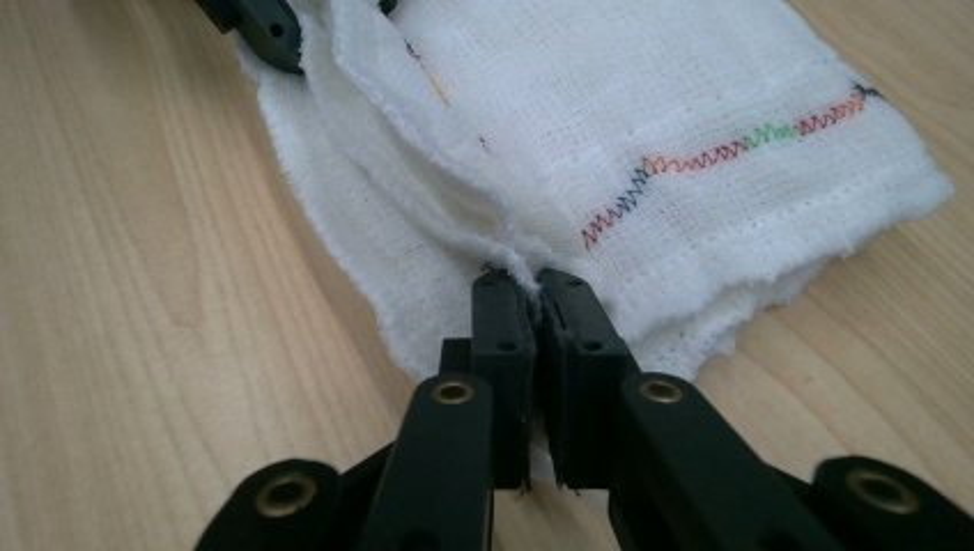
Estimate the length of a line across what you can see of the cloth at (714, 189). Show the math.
Actual size: about 13.6 cm
Edge pixels: (295, 189), (949, 189)
Size in the image = 949 - 295 = 654 px
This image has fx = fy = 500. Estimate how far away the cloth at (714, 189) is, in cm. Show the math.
Depth = focal length * actual size / size in the image = 500 * 13.6 / 654 = 10.4 cm
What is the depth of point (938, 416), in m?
0.118
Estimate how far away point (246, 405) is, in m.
0.106
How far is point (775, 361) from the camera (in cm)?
12.1
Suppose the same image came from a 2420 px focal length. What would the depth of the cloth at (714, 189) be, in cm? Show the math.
Depth = focal length * actual size / size in the image = 2420 * 13.6 / 654 = 50.3 cm
